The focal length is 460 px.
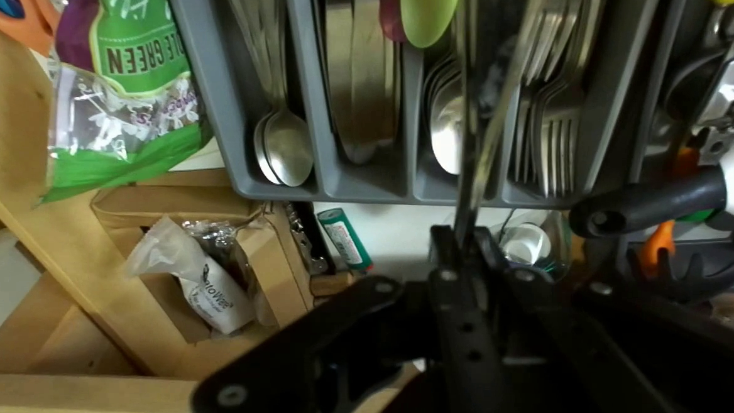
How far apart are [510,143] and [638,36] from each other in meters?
0.088

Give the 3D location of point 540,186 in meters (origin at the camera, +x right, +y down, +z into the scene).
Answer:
(0.119, -0.014, 0.314)

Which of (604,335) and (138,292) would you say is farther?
(138,292)

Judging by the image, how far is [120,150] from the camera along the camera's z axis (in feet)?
0.869

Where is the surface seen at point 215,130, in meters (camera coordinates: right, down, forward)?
(-0.104, -0.052, 0.317)

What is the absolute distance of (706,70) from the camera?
9.63 inches

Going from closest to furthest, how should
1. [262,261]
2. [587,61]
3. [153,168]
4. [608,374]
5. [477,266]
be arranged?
[608,374], [477,266], [587,61], [153,168], [262,261]

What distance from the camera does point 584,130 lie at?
0.949ft

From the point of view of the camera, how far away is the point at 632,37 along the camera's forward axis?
0.786 feet

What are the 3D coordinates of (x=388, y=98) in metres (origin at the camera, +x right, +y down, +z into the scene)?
(0.014, -0.073, 0.309)

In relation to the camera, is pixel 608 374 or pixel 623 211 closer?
pixel 608 374

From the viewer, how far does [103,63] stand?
0.774 ft

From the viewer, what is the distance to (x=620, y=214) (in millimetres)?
284

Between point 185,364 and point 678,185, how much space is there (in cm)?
48.4

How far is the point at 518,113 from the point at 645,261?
14.4 cm

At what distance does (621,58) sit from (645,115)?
37 millimetres

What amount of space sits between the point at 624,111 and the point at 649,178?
0.212 ft

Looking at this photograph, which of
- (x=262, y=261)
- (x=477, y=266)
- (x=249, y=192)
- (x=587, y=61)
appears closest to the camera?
(x=477, y=266)

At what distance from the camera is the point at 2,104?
32.7 cm

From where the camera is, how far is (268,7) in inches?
11.08

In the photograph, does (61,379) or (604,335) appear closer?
(604,335)

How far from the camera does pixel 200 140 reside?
1.090 feet

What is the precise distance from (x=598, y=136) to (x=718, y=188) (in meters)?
0.079
